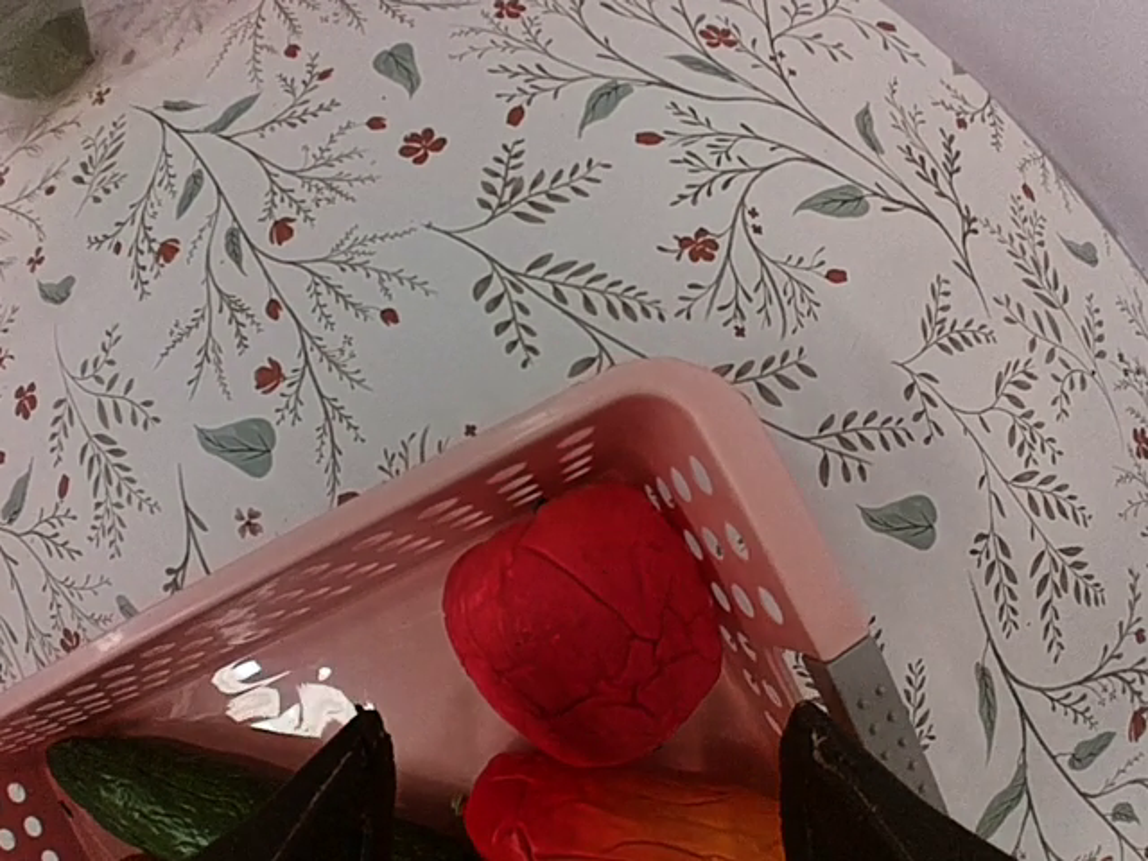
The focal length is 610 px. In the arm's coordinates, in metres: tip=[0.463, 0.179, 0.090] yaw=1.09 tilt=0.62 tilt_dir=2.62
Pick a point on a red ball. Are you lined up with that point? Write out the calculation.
Red ball: pixel (580, 614)
Spot straight below the gripper: (581, 704)
Offset right in the picture ~ 0.000 m
Offset up in the picture ~ 0.019 m
Picture right, in the arm's axes = (cos(yaw), sin(yaw)) = (cos(1.09), sin(1.09)) = (0.462, 0.887)
Picture up, in the arm's axes = (-sin(yaw), cos(yaw)) = (-0.887, 0.462)
Move = offset right * picture right + offset up * picture up = 0.000 * (0.462, 0.887) + 0.019 * (-0.887, 0.462) = (-0.017, 0.009) m
Goal = tip + move = (0.463, 0.179) + (-0.017, 0.009) = (0.446, 0.188) m
Length of the move = sqrt((-0.017)**2 + 0.009**2) = 0.019 m
Lined up (within 0.02 m)? 0.019 < 0.02, so yes
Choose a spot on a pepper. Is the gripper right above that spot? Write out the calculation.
Pepper: pixel (535, 808)
Spot straight below the gripper: (581, 704)
Offset right in the picture ~ -0.012 m
Offset up in the picture ~ -0.035 m
Picture right, in the arm's axes = (cos(yaw), sin(yaw)) = (cos(1.09), sin(1.09)) = (0.462, 0.887)
Picture up, in the arm's axes = (-sin(yaw), cos(yaw)) = (-0.887, 0.462)
Move = offset right * picture right + offset up * picture up = -0.012 * (0.462, 0.887) + (-0.035) * (-0.887, 0.462) = (0.026, -0.027) m
Goal = tip + move = (0.463, 0.179) + (0.026, -0.027) = (0.489, 0.152) m
Length of the move = sqrt(0.026**2 + (-0.027)**2) = 0.037 m
Lined up (within 0.02 m)? 0.037 >= 0.02, so no
